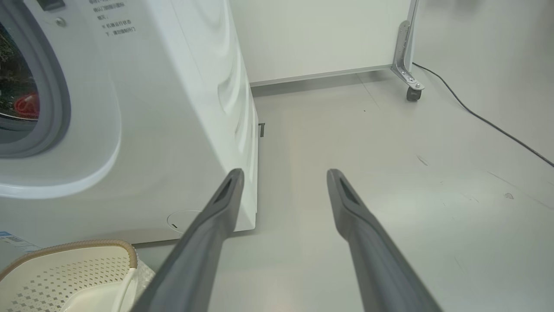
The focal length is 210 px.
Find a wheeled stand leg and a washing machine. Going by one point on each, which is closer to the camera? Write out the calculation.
Wheeled stand leg: at (399, 68), depth ~ 80.3 cm
Washing machine: at (130, 117), depth ~ 24.7 cm
Comparison: 24.7 < 80.3
Closer: washing machine
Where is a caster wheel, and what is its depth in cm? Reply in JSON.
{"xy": [414, 93], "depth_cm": 72.5}
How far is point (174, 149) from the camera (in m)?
0.29
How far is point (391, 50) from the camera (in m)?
0.77
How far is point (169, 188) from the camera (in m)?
0.34
